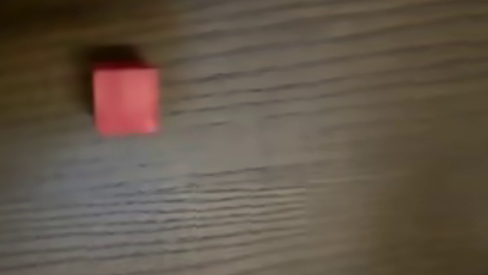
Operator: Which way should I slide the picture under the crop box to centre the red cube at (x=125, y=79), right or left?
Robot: right
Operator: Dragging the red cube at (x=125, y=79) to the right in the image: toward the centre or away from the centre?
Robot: toward the centre
